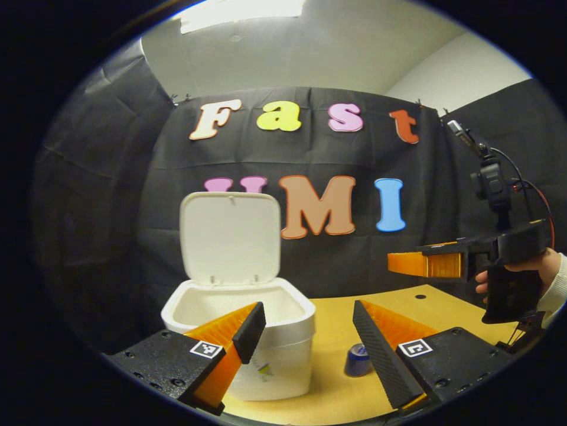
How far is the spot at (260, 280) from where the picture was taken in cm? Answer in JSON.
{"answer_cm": 34.8}
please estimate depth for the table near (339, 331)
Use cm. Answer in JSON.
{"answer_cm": 47.5}
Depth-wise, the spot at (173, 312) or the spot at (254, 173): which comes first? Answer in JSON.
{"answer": "spot at (173, 312)"}
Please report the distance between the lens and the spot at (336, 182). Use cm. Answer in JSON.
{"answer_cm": 77.9}
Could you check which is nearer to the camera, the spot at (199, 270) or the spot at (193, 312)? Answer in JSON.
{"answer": "spot at (193, 312)"}
